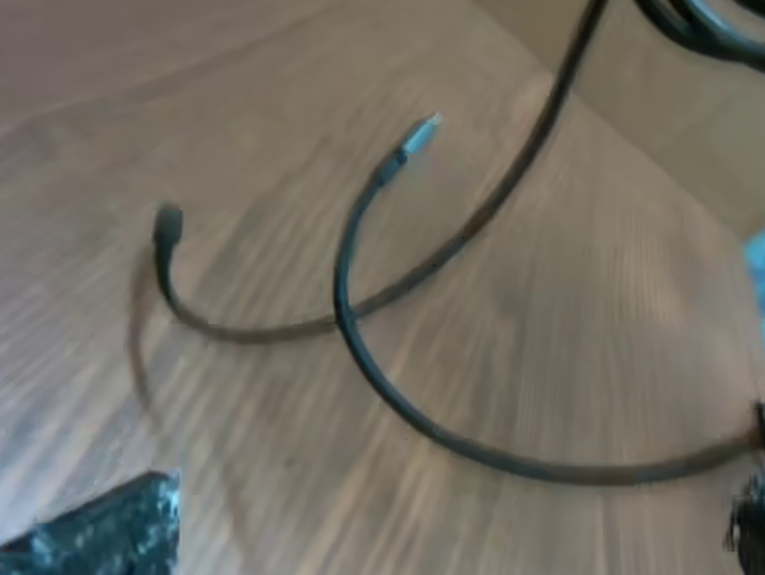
The correct sideways move for the gripper to line up with the silver-tipped plug at 420,141 is to the left.
Since the silver-tipped plug at 420,141 won't move, the dark plug at 168,223 must go to the right in the image to meet it.
In terms of distance from the viewer, the dark plug at 168,223 is, compared with the silver-tipped plug at 420,141, closer.
